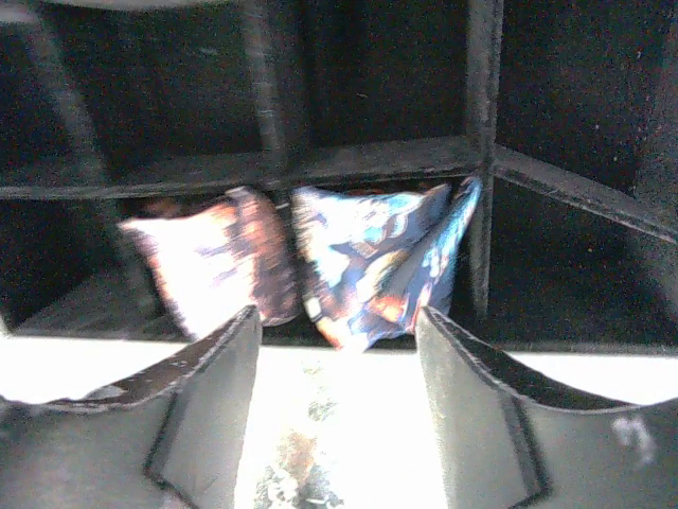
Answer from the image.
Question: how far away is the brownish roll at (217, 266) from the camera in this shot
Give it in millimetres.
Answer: I'd say 178 millimetres.

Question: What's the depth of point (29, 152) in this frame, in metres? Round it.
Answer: Point (29, 152) sits about 0.24 metres away.

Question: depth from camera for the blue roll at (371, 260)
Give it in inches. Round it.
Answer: Somewhere near 7 inches.

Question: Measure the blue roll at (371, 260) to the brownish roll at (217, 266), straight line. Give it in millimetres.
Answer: Around 66 millimetres, point to point.

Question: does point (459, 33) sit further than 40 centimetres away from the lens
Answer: no

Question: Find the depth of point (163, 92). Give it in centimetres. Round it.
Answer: Estimated at 22 centimetres.

